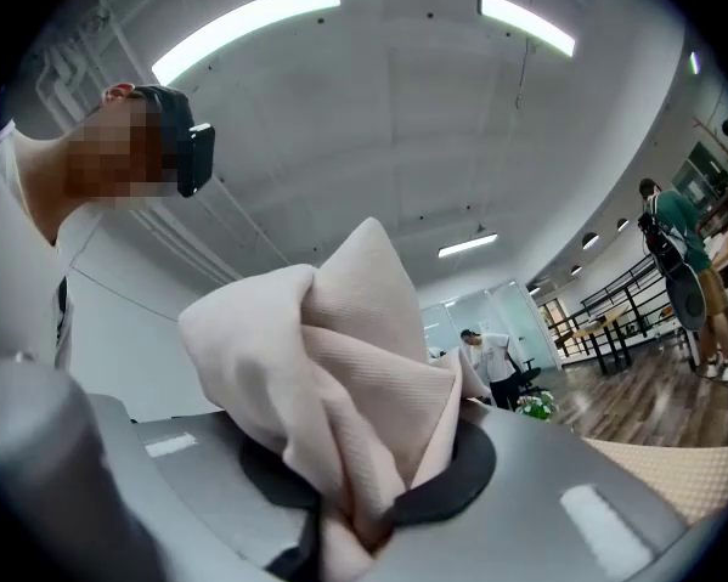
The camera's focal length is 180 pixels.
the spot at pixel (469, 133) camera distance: 192.1 cm
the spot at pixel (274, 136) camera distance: 164.2 cm
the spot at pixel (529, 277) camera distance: 326.4 cm
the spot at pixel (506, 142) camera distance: 200.4 cm
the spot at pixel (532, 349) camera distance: 286.4 cm
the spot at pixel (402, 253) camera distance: 389.6 cm
